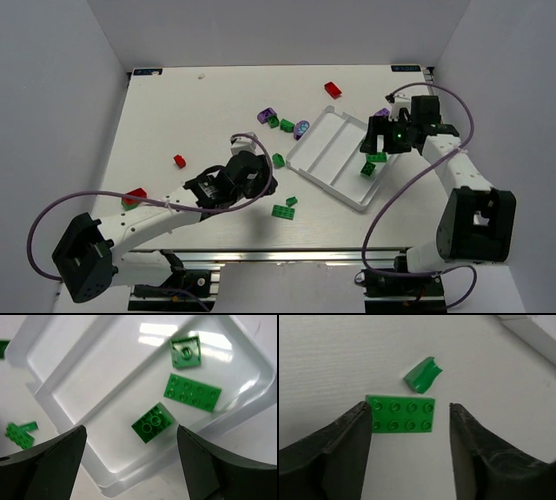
[request] how far is the hand from the flat green plate at (401, 415) at the finger tips
[reply] about 118 mm
